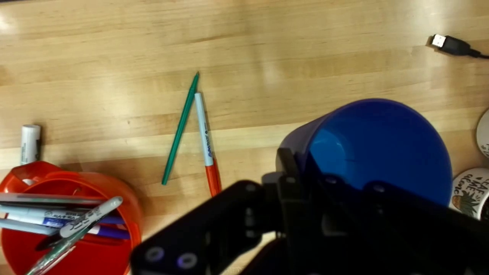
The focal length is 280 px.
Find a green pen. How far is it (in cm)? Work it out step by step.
Position in the image: (189, 101)
Endpoints: (162, 184), (198, 72)
Apparent size = √((198 − 162)² + (184 − 72)²) = 118 px
True size ≈ 14.8 cm
Depth = focal length × true size / apparent size = 280 × 14.8 / 118 = 35.1 cm
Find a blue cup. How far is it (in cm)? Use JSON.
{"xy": [371, 142], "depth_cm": 20.5}
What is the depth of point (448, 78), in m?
0.33
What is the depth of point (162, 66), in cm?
34.2
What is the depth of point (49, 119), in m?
0.35
